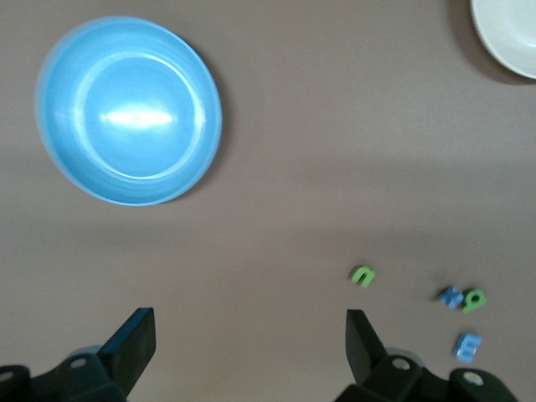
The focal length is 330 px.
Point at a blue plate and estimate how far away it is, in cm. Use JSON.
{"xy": [129, 108], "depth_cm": 37.0}
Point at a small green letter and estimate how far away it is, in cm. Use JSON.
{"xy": [363, 274], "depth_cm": 41.7}
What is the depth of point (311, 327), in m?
0.431
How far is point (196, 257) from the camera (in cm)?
41.0
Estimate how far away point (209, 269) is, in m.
0.413
